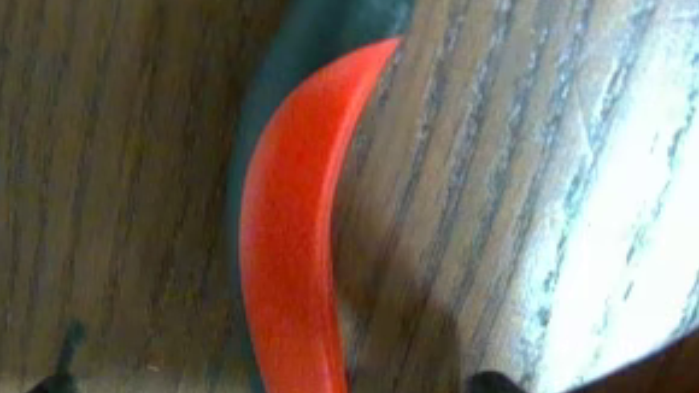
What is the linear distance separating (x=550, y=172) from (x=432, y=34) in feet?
0.070

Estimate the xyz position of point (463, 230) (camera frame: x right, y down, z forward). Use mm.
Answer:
(13, 4, 96)

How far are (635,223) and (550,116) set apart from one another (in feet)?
0.053

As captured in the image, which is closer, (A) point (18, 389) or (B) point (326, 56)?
(B) point (326, 56)

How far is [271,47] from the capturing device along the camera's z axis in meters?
0.086

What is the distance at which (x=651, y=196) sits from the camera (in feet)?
0.307

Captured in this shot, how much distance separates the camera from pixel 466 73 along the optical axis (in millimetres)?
89

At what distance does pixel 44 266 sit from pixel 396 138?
0.159 feet

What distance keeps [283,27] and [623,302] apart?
0.173 feet

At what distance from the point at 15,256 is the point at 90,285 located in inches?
0.42

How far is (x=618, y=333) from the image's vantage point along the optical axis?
3.95 inches

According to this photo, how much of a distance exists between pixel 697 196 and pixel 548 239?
1.7 centimetres

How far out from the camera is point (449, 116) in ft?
0.298

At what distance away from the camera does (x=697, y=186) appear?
0.305 feet

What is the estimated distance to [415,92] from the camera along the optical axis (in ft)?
0.295

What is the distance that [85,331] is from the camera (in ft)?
0.337

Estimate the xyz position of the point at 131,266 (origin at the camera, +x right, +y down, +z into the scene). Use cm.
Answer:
(-2.8, 0.9, 9.9)

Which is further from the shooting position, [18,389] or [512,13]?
[18,389]

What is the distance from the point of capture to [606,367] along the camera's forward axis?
102mm

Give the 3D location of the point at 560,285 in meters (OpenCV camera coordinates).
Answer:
(0.025, 0.011, 0.098)

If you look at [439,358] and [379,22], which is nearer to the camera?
[379,22]
